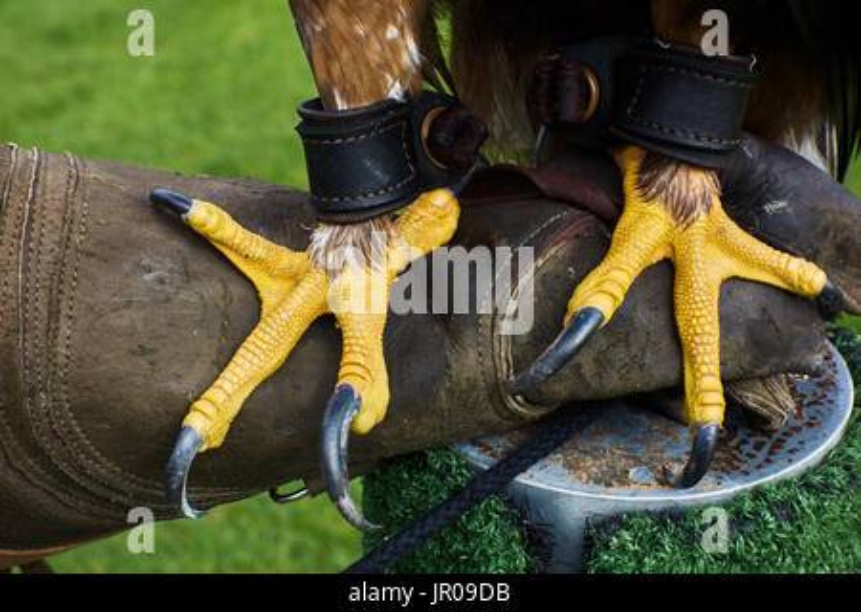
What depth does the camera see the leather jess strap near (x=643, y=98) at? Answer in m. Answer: 0.353
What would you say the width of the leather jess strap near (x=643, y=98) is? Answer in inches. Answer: 1.1
